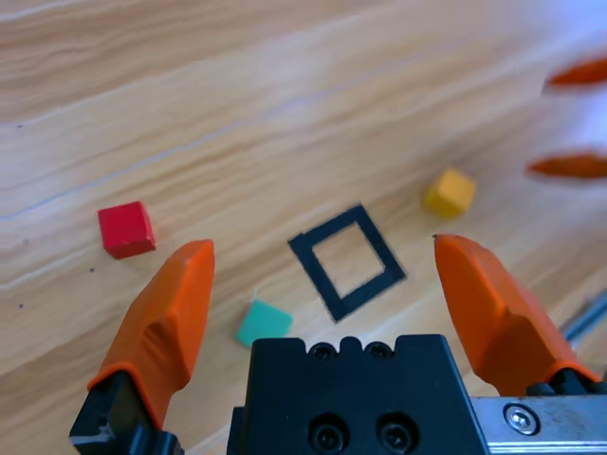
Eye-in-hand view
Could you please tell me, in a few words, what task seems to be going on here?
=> Robotic block manipulation
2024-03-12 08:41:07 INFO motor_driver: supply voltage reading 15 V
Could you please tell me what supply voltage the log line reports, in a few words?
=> 15 V
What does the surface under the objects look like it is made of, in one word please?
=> Wood
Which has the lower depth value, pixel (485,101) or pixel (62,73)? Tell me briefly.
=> Pixel (62,73).
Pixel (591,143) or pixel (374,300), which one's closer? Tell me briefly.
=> It's pixel (374,300).
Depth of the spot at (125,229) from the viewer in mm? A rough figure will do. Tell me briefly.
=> Depth: 347 millimeters.
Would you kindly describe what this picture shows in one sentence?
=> An orange-fingered gripper is held above a wood-grain surface with a red, a teal and a yellow block around a black square outline.
